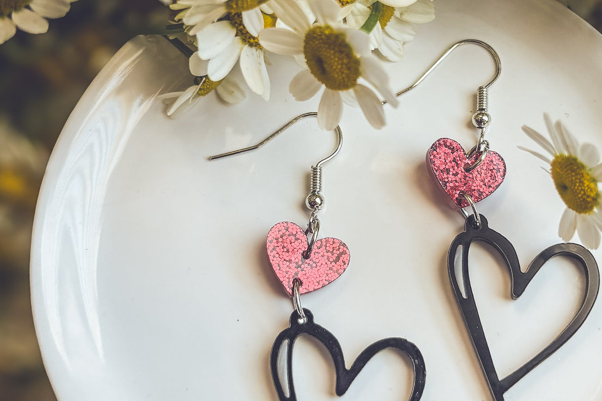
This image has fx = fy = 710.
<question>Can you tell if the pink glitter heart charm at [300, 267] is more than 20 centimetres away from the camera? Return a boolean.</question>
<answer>false</answer>
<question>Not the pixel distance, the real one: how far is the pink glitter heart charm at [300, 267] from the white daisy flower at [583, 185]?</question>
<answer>approx. 4.5 centimetres</answer>
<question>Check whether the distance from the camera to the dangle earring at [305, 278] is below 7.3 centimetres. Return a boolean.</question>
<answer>false</answer>
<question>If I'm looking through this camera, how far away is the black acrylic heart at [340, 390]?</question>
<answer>approx. 11.3 centimetres</answer>
